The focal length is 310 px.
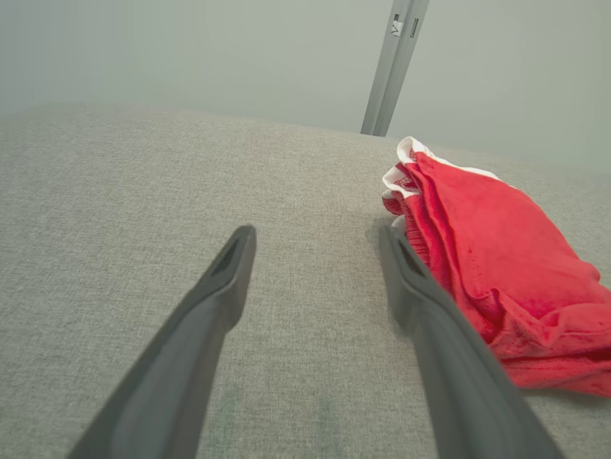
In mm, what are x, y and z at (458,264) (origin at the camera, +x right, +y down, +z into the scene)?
(82, 19, 166)

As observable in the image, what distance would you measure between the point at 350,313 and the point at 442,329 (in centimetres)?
12.0

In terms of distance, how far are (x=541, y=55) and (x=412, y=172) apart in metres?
0.636

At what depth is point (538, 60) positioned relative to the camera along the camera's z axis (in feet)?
1.950

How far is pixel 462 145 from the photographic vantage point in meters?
0.719

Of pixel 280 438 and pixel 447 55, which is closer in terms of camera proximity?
pixel 280 438

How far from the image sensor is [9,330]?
15.2 cm

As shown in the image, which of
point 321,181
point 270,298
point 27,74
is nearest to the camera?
point 270,298

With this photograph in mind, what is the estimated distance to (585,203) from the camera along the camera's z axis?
348mm

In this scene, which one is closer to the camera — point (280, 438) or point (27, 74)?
point (280, 438)

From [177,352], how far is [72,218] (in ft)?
0.649

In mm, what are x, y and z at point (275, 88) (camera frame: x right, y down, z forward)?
(-59, -284, 617)

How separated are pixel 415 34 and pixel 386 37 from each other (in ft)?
0.184

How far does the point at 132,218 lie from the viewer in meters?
0.218

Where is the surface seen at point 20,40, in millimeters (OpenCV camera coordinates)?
(-523, -346, 537)

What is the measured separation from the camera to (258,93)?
2.045 feet

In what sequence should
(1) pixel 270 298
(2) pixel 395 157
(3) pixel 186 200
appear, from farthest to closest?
1. (2) pixel 395 157
2. (3) pixel 186 200
3. (1) pixel 270 298

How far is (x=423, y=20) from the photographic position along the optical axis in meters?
0.551

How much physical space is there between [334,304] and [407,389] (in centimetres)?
5.9

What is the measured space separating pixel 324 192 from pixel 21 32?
0.669 m

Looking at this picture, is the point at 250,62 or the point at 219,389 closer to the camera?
the point at 219,389

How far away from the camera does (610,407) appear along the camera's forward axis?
170mm

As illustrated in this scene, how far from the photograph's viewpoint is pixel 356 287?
0.204m
